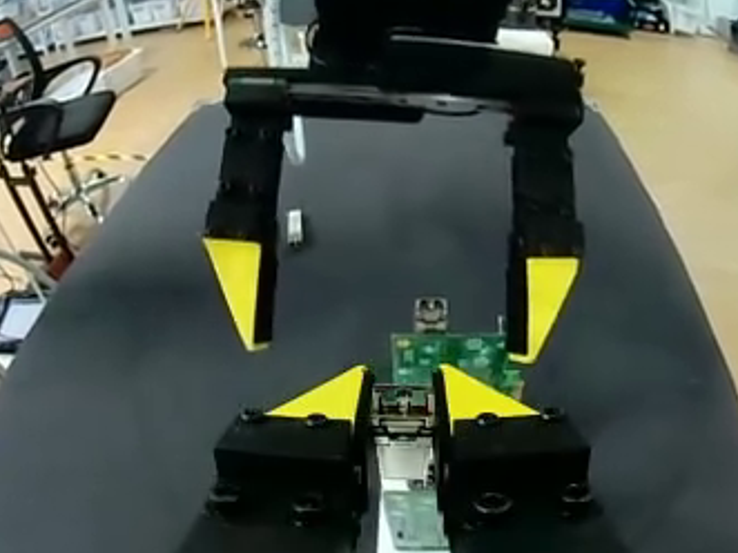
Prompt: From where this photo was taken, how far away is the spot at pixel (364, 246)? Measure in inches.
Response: 18.7

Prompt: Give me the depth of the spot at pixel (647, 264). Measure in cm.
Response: 41.4

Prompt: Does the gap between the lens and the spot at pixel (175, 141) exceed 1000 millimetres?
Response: nope

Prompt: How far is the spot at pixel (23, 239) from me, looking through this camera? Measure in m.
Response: 1.743

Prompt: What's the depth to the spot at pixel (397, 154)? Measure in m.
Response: 0.586

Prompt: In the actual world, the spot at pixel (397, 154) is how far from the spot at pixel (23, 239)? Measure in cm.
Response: 200.8

